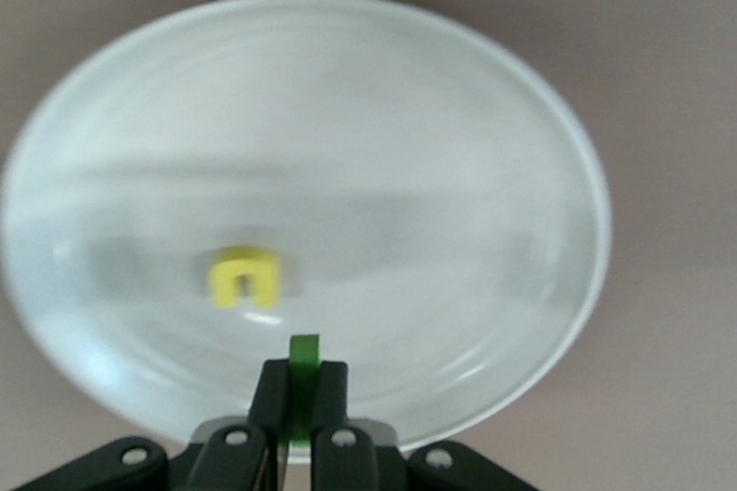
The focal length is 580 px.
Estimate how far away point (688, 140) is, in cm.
19.5
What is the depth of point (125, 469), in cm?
10.6
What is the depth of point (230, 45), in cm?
16.5
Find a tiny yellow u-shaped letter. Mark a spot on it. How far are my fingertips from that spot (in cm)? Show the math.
Where the fingertips would meet: pixel (308, 396), depth: about 16.4 cm
Tiny yellow u-shaped letter: pixel (250, 267), depth: about 20.9 cm
Forward = object depth - fingertip depth = 20.9 - 16.4 = 4.5 cm
Right of the fingertips: about -2.4 cm
Down from the fingertips: about -3.1 cm
Straight-line distance = sqrt(forward^2 + right^2 + down^2) = sqrt(4.5^2 + (-2.4)^2 + (-3.1)^2) = 6.0 cm
